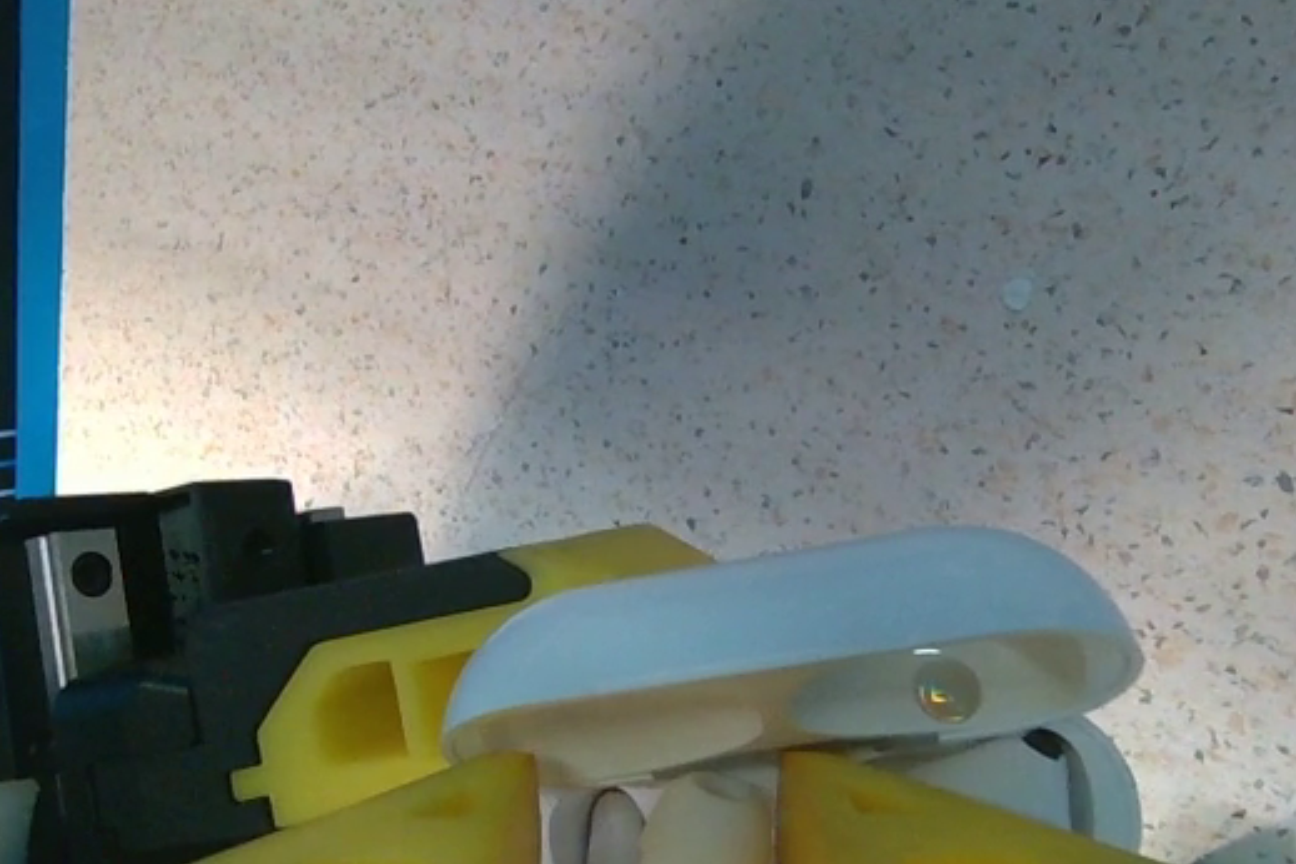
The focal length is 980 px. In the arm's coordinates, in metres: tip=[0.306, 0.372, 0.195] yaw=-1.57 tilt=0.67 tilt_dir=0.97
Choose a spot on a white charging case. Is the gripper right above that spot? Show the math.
White charging case: pixel (842, 630)
Where the gripper would land: (659, 802)
Error right in the image ≈ 0.020 m
Error up in the image ≈ 0.021 m
Image right, in the arm's axes = (cos(yaw), sin(yaw)) = (cos(-1.57), sin(-1.57)) = (0.001, -1.000)
Image up, in the arm's axes = (-sin(yaw), cos(yaw)) = (1.000, 0.001)
Move = error right · image right + error up · image up = 0.020 · (0.001, -1.000) + 0.021 · (1.000, 0.001) = (0.021, -0.020) m
Goal = tip + move = (0.306, 0.372) + (0.021, -0.020) = (0.327, 0.352) m
Distance to move = √(0.021² + (-0.020)²) = 0.029 m
Lined up (within 0.02 m)? 0.029 ≥ 0.02, so no
